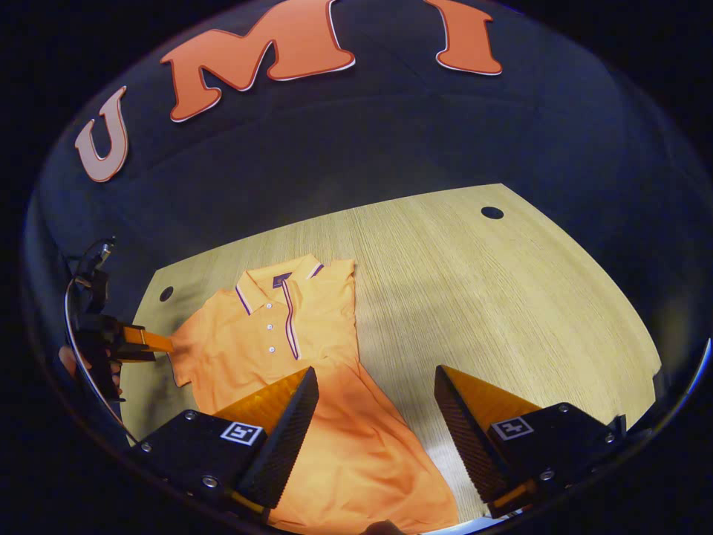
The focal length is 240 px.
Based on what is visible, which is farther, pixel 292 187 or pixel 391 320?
pixel 292 187

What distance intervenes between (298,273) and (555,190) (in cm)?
80.3

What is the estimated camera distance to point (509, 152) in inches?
17.12

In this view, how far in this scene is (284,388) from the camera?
11.3cm

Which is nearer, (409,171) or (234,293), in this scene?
(234,293)

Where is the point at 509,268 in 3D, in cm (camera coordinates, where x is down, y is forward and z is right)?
(0.0, 33.8, 25.5)

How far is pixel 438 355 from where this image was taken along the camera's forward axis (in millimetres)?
265

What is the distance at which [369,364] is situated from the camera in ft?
0.902

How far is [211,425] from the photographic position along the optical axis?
0.060 m

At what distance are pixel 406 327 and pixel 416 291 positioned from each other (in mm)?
69

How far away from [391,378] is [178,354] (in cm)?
37.9

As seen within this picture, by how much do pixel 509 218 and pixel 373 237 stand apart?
307 mm

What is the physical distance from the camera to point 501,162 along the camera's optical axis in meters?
0.463

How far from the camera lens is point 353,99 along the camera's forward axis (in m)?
0.327

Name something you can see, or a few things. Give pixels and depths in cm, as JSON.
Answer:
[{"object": "table", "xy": [500, 297], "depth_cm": 30.3}, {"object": "polo shirt", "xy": [307, 357], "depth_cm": 28.8}]

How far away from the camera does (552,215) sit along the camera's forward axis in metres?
0.565

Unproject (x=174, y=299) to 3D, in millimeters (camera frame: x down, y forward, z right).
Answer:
(83, 442, -435)

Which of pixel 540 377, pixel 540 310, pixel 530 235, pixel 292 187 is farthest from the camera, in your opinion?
pixel 292 187
